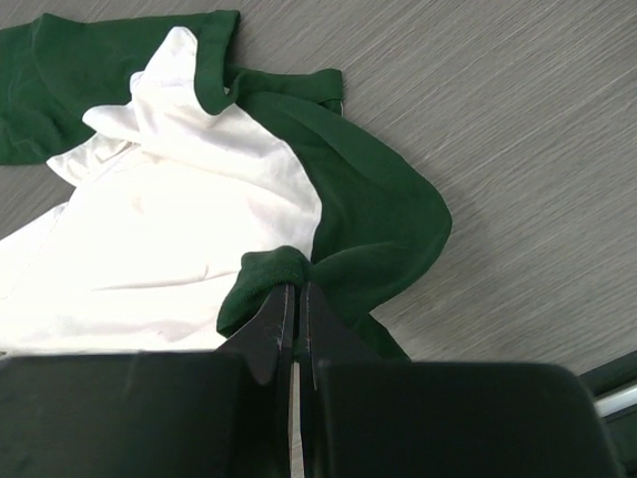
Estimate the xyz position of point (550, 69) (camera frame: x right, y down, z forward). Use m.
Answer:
(0.162, -0.118, 0.305)

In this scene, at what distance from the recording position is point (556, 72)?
303 mm

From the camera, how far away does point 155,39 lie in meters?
0.440

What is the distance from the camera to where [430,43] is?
0.338 m

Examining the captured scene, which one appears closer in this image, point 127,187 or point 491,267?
point 491,267

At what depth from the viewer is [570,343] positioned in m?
0.288

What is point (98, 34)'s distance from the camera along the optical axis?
475 millimetres

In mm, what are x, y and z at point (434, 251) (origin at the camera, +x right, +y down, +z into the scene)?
(80, 9, 304)

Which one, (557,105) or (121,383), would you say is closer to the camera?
(121,383)

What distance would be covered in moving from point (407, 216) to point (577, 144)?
122 mm

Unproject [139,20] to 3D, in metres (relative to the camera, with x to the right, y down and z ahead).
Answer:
(-0.190, -0.232, 0.454)

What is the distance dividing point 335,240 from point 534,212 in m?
0.142

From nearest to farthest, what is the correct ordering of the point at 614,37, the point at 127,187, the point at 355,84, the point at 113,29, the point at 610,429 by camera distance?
the point at 610,429
the point at 614,37
the point at 355,84
the point at 127,187
the point at 113,29

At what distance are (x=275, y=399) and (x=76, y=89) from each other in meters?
0.486

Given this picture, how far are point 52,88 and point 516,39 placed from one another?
0.448 meters

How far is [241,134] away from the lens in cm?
37.0

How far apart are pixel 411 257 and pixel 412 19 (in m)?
0.192

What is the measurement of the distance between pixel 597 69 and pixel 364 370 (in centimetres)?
34.0

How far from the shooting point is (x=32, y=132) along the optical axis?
1.599 feet

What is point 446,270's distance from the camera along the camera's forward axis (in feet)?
1.053

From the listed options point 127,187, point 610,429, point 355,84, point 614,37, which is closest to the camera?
point 610,429

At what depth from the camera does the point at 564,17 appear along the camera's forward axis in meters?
0.304

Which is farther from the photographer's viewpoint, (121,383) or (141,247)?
(141,247)
